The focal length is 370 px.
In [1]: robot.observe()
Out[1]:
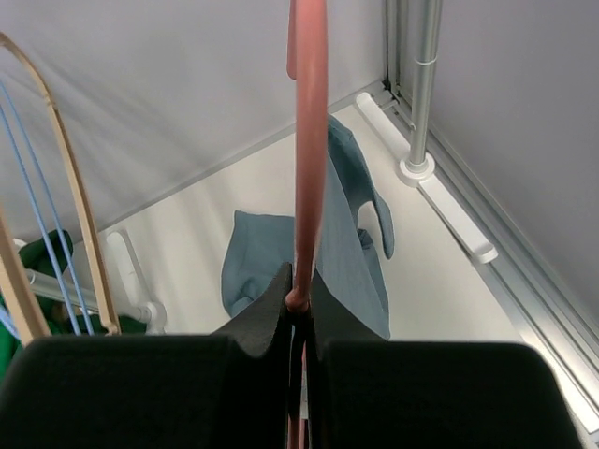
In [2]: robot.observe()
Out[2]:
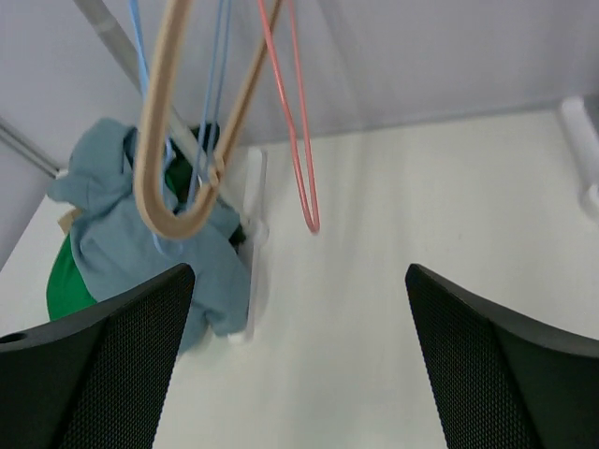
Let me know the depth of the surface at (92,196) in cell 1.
It's 0.657 m away.
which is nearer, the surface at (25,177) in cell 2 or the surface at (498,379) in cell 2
That would be the surface at (498,379) in cell 2.
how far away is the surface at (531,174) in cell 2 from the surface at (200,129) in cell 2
Roughly 0.558 m in a straight line.
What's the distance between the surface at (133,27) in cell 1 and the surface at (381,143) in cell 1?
I'd say 0.418 m.
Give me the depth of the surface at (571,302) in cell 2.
That's 0.439 m.
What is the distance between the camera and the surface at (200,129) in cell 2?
Close to 0.673 m.
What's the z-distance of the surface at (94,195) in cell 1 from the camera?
0.656 m or so.
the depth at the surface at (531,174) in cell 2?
It's about 0.540 m away.
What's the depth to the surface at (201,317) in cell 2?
0.518 m or so.
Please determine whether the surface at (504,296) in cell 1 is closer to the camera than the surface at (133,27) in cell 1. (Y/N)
N
